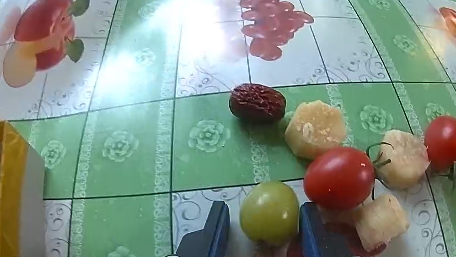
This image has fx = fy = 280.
1. A person faces the camera. To push the green tomato at <270, 212> toward the worktop at <193, 83>, which way should they slide it, their left or right?
Right.
2. Suppose the red tomato at <339, 178> and the worktop at <193, 83> trade spots. Would the red tomato at <339, 178> then be the one farther left in the image?
Yes.
3. Suppose the robot picks up the green tomato at <270, 212>, then the red tomato at <339, 178>. Which way does its hand move between the picks, left or right?
Right.
4. If this image loads line by line from the bottom up, which of the green tomato at <270, 212> or the worktop at <193, 83> appears on screen first?
The green tomato.
